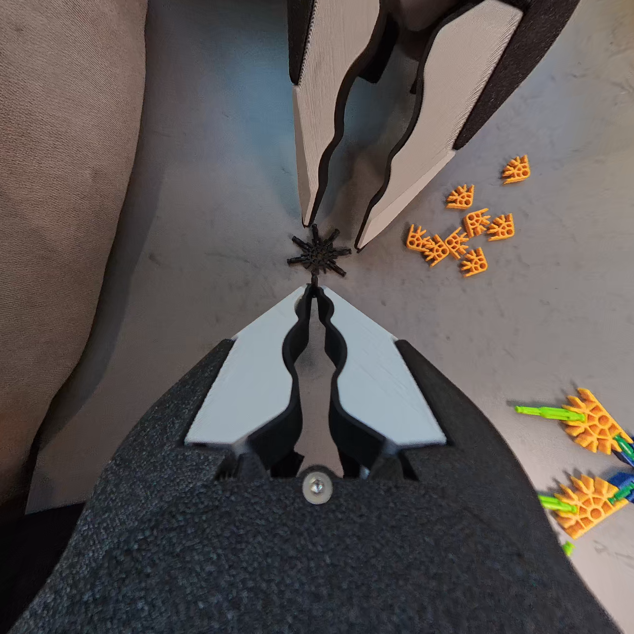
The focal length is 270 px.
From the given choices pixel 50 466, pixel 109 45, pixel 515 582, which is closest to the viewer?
pixel 515 582

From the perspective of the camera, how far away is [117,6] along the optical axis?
14.7cm

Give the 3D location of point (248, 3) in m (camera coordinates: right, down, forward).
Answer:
(-0.047, -0.214, 0.181)

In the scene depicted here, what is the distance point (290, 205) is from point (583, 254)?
0.19 metres

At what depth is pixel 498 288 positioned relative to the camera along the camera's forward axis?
16.6 centimetres

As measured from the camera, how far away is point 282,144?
0.580 ft

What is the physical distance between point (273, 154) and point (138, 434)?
177 mm

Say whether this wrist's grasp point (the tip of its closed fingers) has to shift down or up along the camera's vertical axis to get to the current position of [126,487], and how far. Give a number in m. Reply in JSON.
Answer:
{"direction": "down", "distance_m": 0.050}

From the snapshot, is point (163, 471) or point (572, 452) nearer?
point (163, 471)

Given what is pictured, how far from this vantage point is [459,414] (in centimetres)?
7.1

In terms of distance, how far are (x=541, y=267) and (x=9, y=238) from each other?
0.941 ft

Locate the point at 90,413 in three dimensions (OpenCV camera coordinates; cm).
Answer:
(-14.8, 6.3, 17.4)

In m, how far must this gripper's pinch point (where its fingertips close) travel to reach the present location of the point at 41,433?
0.20

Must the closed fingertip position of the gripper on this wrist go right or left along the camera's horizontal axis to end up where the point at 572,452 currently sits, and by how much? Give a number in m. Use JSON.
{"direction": "right", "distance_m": 0.153}

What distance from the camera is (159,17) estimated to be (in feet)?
0.60

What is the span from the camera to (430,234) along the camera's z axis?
170 millimetres

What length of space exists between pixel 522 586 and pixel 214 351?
0.09 meters

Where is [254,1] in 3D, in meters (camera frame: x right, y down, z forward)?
(-0.043, -0.215, 0.181)

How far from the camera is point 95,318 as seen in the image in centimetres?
17.7

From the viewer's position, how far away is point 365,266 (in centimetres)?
17.1

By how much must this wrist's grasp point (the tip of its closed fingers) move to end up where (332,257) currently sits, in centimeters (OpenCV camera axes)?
(1.0, -2.4, 1.8)

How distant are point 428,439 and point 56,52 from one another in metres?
0.22

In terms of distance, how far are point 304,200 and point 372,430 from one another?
0.411 feet

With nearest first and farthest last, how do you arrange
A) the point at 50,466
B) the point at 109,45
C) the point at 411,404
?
the point at 411,404 < the point at 109,45 < the point at 50,466

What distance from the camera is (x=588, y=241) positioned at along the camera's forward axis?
165 millimetres

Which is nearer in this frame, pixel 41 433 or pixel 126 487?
pixel 126 487
